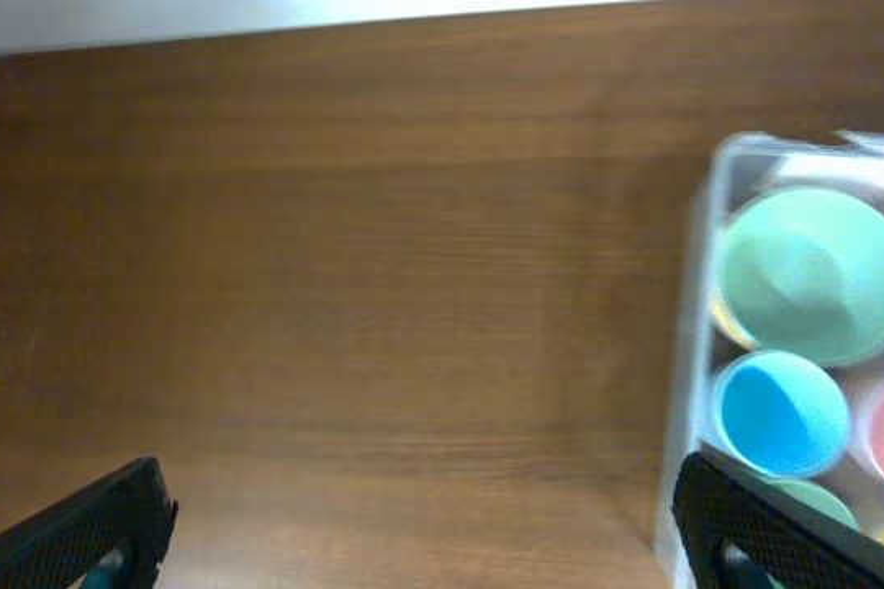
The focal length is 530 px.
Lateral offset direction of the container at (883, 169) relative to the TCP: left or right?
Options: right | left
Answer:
right
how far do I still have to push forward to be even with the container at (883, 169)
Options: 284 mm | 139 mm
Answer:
284 mm
